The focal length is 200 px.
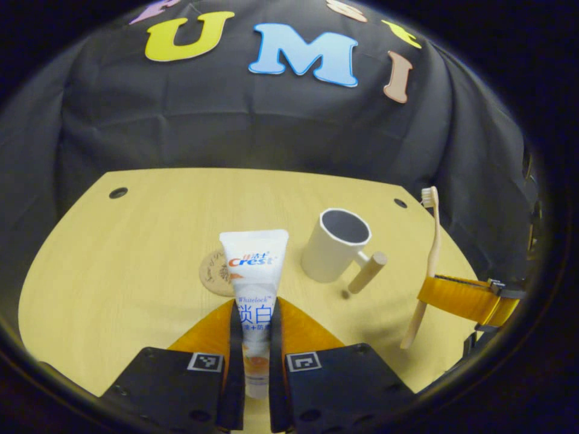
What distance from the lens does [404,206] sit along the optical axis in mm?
675

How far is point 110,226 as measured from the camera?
0.30 metres

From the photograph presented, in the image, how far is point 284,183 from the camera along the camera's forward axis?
609 millimetres

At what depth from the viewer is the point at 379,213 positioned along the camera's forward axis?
0.57 meters

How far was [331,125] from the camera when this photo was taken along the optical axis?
26.00 inches

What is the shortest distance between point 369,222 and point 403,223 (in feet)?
0.52

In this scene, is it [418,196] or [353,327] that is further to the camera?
[418,196]

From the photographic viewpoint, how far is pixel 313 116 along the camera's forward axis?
630 mm

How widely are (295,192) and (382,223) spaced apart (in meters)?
0.28

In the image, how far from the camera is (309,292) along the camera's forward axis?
0.990 ft

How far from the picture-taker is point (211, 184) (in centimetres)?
53.1

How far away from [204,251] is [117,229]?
0.732 feet

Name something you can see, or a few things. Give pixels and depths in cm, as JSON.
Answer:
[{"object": "coaster", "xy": [215, 274], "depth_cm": 28.4}, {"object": "cup", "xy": [336, 244], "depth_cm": 26.7}, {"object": "bench", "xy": [122, 284], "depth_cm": 21.0}, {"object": "toothpaste", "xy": [254, 264], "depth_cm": 11.0}]

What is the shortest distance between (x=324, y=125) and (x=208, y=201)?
1.748 ft

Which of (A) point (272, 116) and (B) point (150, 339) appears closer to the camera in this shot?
(B) point (150, 339)

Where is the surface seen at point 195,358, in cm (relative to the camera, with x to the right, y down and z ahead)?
(-3.7, 7.2, 5.5)

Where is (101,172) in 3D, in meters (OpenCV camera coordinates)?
(-0.796, -0.234, 0.513)

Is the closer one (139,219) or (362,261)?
(362,261)
